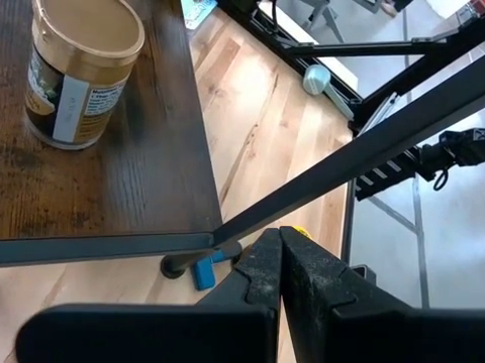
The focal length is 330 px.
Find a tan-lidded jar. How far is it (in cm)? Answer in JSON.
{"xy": [83, 71], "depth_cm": 19.1}
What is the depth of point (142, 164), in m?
0.293
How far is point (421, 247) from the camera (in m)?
2.135
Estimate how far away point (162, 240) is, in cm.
27.0
